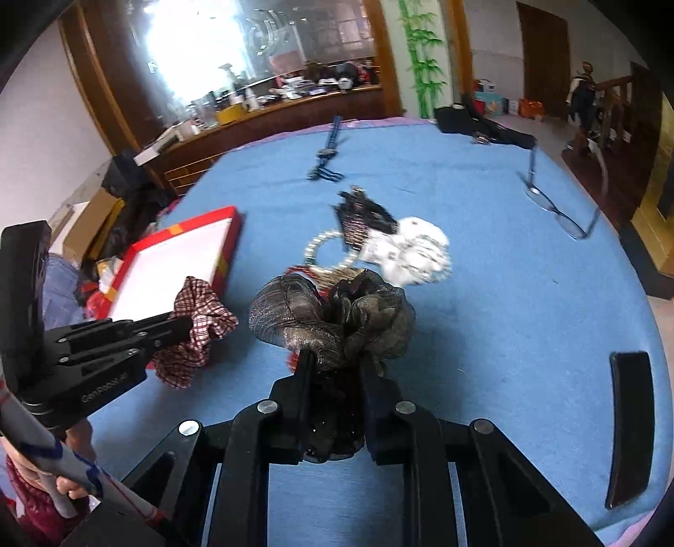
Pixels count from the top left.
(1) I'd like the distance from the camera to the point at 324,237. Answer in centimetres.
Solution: 32.9 centimetres
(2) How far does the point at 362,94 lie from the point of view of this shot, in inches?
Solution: 25.5 inches
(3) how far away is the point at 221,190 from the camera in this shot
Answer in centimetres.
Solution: 51.9 centimetres
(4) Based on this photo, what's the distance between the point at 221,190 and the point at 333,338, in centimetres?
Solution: 53.5 centimetres
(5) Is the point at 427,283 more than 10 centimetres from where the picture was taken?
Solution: yes
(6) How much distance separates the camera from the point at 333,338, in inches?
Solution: 4.6 inches
